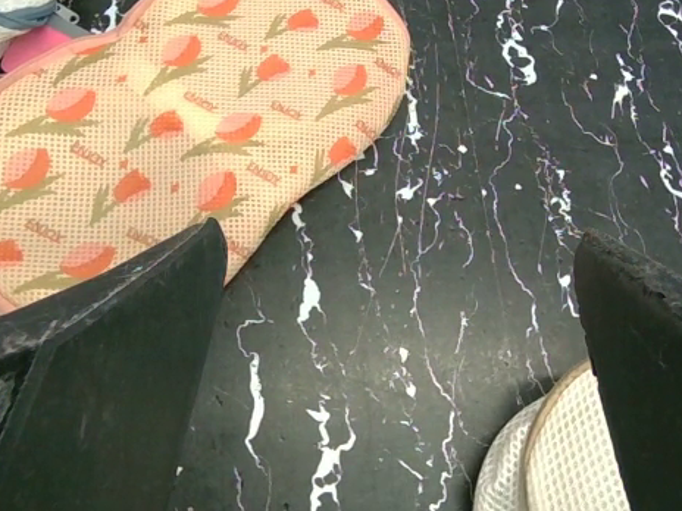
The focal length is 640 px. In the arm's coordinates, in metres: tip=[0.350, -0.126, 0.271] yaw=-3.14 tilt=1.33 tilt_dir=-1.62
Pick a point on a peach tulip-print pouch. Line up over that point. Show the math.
Peach tulip-print pouch: at (175, 115)
Going straight down, the gripper lands at: (317, 384)
Gap right in the image ≈ -0.101 m
Gap up in the image ≈ 0.154 m
Image right, in the arm's axes = (cos(yaw), sin(yaw)) = (cos(-3.14), sin(-3.14)) = (-1.000, -0.002)
Image up, in the arm's axes = (-sin(yaw), cos(yaw)) = (0.002, -1.000)
Move = gap right × image right + gap up × image up = -0.101 × (-1.000, -0.002) + 0.154 × (0.002, -1.000) = (0.101, -0.154) m
New position = tip + move = (0.350, -0.126) + (0.101, -0.154) = (0.451, -0.280) m
Distance to move = √(0.101² + (-0.154)²) = 0.184 m
Lined up already (within 0.02 m)? 0.184 ≥ 0.02, so no
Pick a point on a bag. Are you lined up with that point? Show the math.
Bag: at (544, 460)
Going straight down, the gripper lands at: (317, 384)
Gap right in the image ≈ 0.123 m
Gap up in the image ≈ -0.042 m
Image right, in the arm's axes = (cos(yaw), sin(yaw)) = (cos(-3.14), sin(-3.14)) = (-1.000, -0.002)
Image up, in the arm's axes = (-sin(yaw), cos(yaw)) = (0.002, -1.000)
Move = gap right × image right + gap up × image up = 0.123 × (-1.000, -0.002) + (-0.042) × (0.002, -1.000) = (-0.123, 0.042) m
New position = tip + move = (0.350, -0.126) + (-0.123, 0.042) = (0.227, -0.084) m
Distance to move = √((-0.123)² + 0.042²) = 0.130 m
Lined up (within 0.02 m)? 0.130 ≥ 0.02, so no
